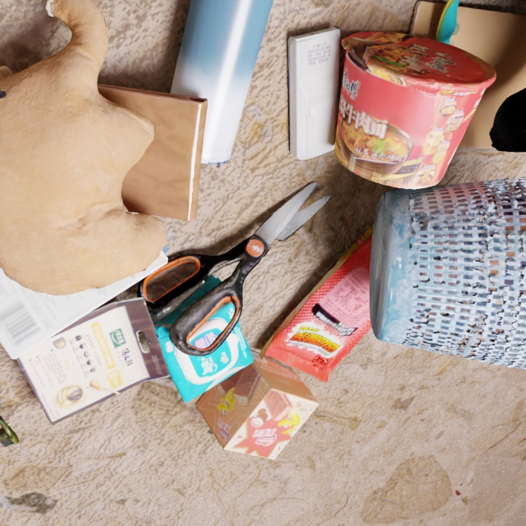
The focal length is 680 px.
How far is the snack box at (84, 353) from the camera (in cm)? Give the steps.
Opposite edges: (29, 385), (155, 333)
True size parallel to the image plane ~ 13.2 cm
Size in the image = sqrt((155 - 29)**2 + (385 - 333)**2) = 136 px
Depth = focal length * true size / size in the image = 680 * 13.2 / 136 = 66.0 cm
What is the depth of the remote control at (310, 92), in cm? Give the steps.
Opposite edges: (313, 31), (313, 158)
True size parallel to the image plane ~ 12.0 cm
Size in the image = 158 - 31 = 127 px
Depth = focal length * true size / size in the image = 680 * 12.0 / 127 = 64.3 cm
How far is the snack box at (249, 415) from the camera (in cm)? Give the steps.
Opposite edges: (218, 442), (300, 379)
True size parallel to the image plane ~ 12.3 cm
Size in the image = sqrt((300 - 218)**2 + (442 - 379)**2) = 103 px
Depth = focal length * true size / size in the image = 680 * 12.3 / 103 = 81.2 cm
